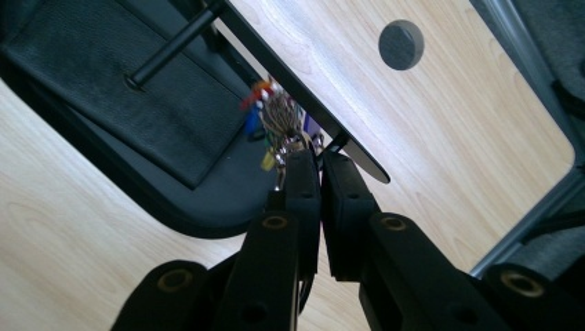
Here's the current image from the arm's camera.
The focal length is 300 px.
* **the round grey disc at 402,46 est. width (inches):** 1.9
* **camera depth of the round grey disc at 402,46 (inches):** 12.0
